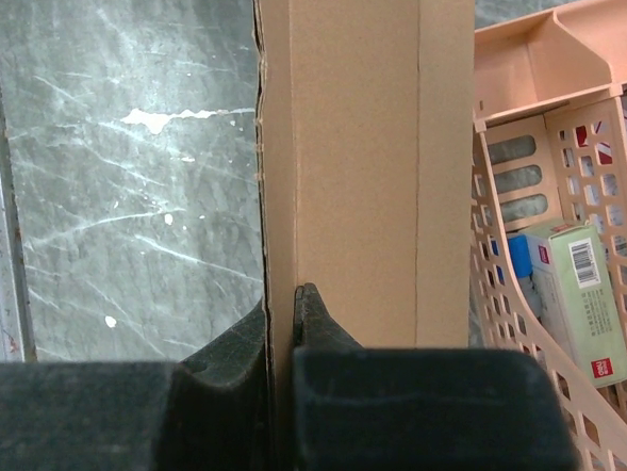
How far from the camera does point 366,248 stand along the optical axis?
20.1 cm

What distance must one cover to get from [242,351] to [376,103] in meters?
0.14

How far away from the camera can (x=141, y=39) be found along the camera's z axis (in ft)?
1.10

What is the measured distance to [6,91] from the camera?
0.35 metres

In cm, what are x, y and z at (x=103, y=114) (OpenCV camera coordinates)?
(-17.4, -10.0, 34.5)

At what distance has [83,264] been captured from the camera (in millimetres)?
361

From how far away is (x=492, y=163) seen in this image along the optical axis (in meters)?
0.33

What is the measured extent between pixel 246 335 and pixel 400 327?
0.13 m

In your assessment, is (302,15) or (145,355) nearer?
(302,15)

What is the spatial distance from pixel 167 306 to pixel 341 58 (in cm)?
26.3

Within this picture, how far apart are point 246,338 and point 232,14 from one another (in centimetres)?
31.2

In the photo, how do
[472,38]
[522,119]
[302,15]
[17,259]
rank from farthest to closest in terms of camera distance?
[17,259] → [522,119] → [472,38] → [302,15]

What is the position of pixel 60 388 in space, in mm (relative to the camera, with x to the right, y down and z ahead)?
(-20, 12, 33)

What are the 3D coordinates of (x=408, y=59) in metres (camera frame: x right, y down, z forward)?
(0.044, -0.083, 0.196)

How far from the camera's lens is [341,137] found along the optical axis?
0.19 meters

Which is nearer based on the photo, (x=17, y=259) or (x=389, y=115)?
(x=389, y=115)

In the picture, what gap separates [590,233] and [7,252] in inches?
18.19

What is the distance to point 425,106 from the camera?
0.659 feet

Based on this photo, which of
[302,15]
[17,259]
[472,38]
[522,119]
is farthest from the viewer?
[17,259]

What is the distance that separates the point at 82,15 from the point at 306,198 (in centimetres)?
28.4

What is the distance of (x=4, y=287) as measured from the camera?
36.6 centimetres

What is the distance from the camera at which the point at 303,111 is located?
0.618 ft

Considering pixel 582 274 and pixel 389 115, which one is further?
pixel 582 274
